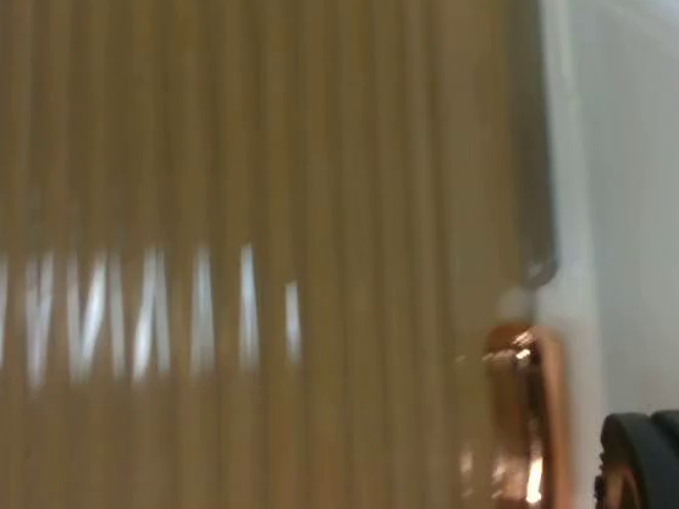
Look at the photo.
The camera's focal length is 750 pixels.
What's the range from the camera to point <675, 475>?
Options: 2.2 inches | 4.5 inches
4.5 inches
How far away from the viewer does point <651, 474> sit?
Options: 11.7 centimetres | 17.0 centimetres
11.7 centimetres
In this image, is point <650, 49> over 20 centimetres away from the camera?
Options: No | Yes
Yes
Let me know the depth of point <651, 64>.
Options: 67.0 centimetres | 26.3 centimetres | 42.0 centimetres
26.3 centimetres
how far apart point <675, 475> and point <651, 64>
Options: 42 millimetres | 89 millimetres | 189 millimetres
189 millimetres
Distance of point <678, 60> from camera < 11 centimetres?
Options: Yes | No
No
